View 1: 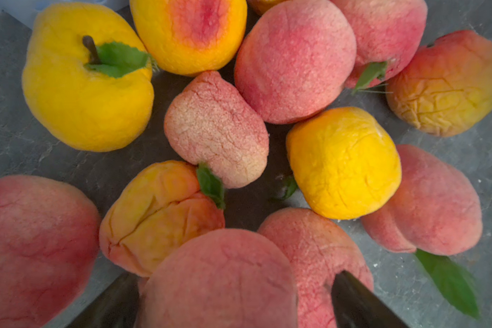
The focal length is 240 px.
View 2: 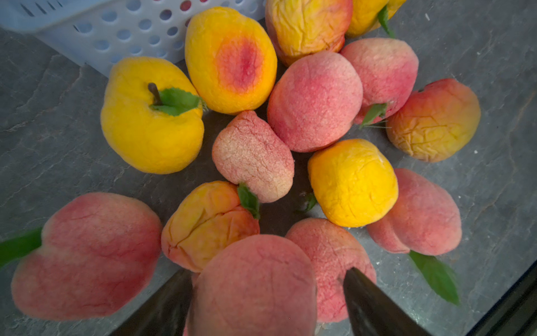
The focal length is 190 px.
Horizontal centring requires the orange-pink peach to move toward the left.
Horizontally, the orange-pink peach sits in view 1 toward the right.
